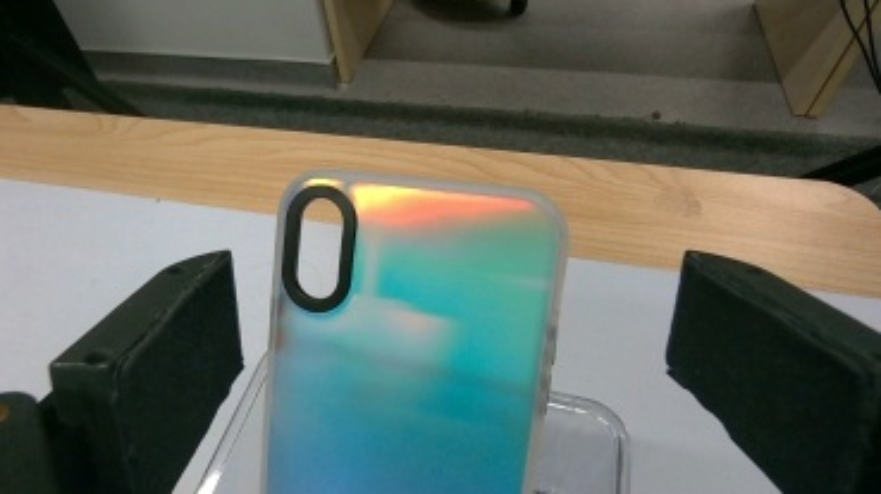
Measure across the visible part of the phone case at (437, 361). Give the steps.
Actual size ≈ 7.1 cm
Endpoints: (271, 348), (547, 371)
Size in pixels = √((547 − 271)² + (371 − 348)²) = 277 px
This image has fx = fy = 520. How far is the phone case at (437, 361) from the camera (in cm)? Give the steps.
Distance = focal length × actual size ÷ size in pixels = 520 × 7.1 ÷ 277 = 13.3 cm
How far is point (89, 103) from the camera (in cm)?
142.0
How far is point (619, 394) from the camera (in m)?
0.206
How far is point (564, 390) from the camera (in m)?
0.209
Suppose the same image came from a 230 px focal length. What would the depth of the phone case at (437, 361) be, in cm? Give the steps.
Distance = focal length × actual size ÷ size in pixels = 230 × 7.1 ÷ 277 = 5.9 cm
